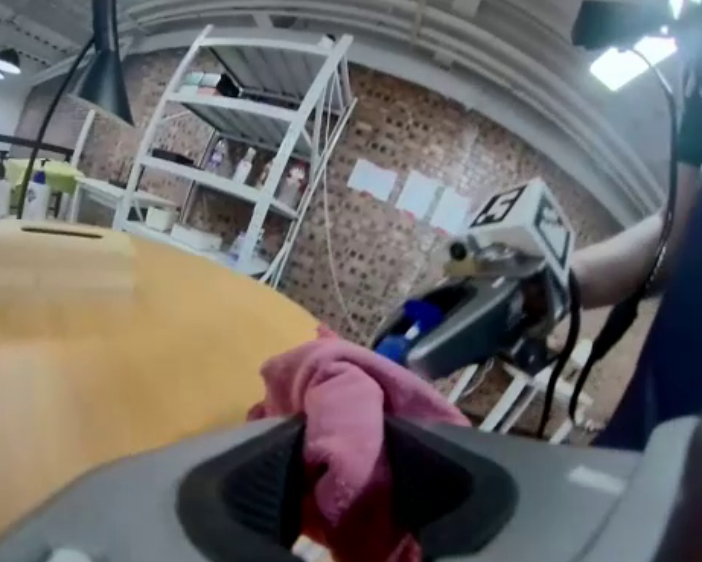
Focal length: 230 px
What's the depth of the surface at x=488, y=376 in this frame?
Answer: Approximately 161.1 cm
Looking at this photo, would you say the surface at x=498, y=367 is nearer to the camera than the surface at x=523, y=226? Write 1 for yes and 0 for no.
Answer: 0
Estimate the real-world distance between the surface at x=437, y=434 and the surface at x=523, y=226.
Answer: Approximately 14.9 cm
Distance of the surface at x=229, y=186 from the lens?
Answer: Approximately 94.2 cm
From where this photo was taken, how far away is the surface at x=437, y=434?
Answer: Approximately 6.4 cm
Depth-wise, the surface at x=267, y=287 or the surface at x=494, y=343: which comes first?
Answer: The surface at x=494, y=343
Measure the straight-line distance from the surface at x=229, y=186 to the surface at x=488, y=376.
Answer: Approximately 215.4 cm
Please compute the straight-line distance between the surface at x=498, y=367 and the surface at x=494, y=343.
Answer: Approximately 191.8 cm
